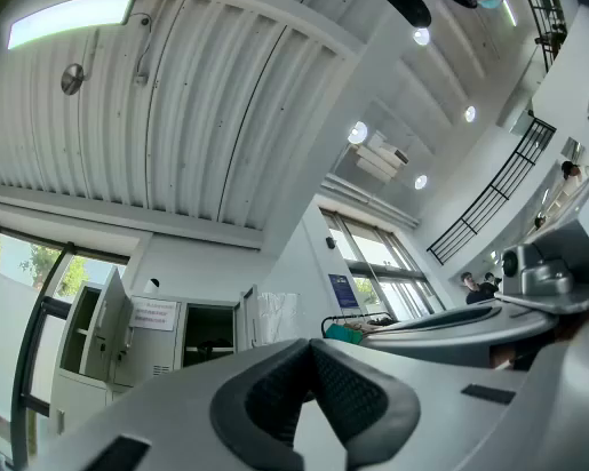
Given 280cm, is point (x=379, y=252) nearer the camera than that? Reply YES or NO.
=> NO
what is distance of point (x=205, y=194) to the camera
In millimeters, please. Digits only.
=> 1521
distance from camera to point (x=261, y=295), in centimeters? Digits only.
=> 105.7
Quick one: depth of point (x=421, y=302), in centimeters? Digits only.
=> 307.0
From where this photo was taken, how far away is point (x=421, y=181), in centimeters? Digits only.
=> 460.0
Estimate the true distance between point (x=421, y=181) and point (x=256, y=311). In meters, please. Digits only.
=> 6.094
